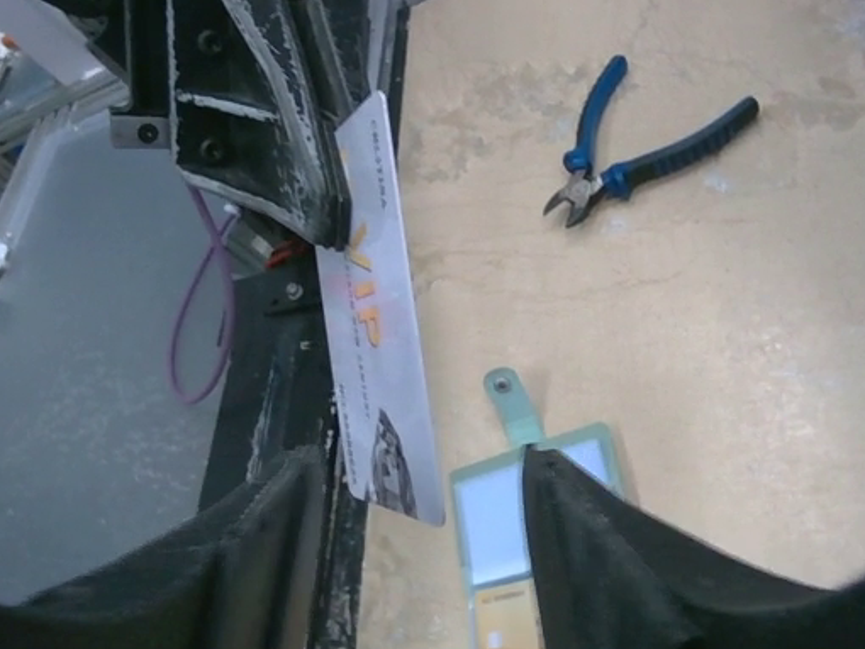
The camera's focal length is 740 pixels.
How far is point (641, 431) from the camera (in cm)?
42.3
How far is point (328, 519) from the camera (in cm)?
49.7
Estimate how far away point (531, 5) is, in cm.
66.2
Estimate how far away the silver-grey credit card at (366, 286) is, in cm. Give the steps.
Real span ≈ 8.6 cm
Edges: (343, 124), (399, 512)
Span in the image = √((399 - 343)² + (512 - 124)²) = 392 px
Depth = focal length × real span / span in the image = 740 × 8.6 / 392 = 16.2 cm
